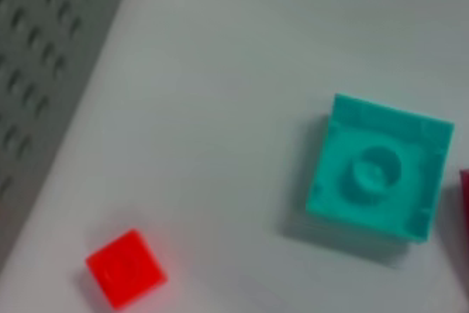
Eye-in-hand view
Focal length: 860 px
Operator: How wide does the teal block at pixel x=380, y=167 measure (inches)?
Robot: 1.2 inches.
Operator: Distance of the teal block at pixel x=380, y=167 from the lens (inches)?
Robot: 8.8 inches.
